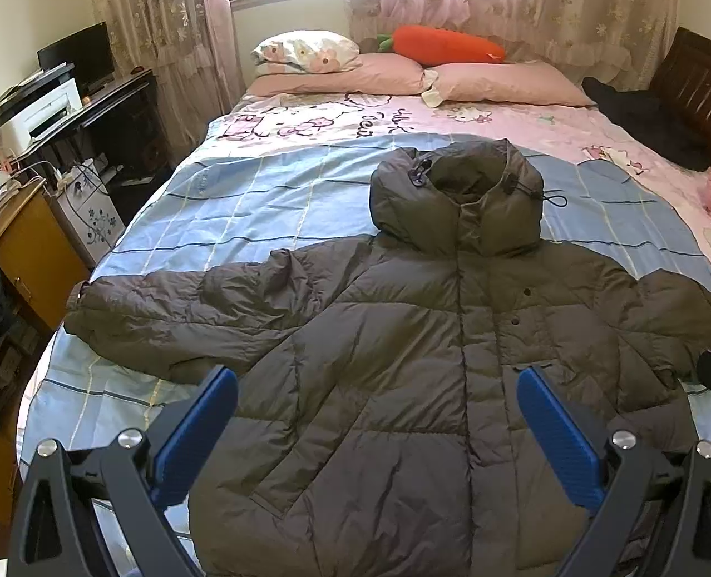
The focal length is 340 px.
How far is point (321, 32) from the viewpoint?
102.9cm

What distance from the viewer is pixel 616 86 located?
1072 mm

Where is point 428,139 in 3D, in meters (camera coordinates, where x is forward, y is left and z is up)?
(0.792, -0.183, 0.376)

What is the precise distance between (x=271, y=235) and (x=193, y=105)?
1.278 meters

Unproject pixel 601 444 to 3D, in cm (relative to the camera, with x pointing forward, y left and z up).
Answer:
(6.5, -6.3, -4.2)

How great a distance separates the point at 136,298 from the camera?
449 mm

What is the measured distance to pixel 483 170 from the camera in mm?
530

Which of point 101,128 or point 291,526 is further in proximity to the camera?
point 101,128

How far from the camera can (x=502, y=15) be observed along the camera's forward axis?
1.020 metres

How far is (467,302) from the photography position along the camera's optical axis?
464mm

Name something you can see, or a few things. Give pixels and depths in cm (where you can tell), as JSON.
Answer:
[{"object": "printer", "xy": [42, 112]}, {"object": "orange carrot plush", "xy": [449, 45], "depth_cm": 108.2}, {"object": "bed", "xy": [210, 206], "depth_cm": 68.0}, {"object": "large olive-brown hooded puffer jacket", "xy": [404, 362], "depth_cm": 41.0}]

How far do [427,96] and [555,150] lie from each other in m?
0.483

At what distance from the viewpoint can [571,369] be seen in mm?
373

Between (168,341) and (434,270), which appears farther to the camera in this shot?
(434,270)

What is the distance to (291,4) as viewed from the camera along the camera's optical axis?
1.106m

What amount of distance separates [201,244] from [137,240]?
187 millimetres

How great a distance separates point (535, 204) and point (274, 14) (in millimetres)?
1440
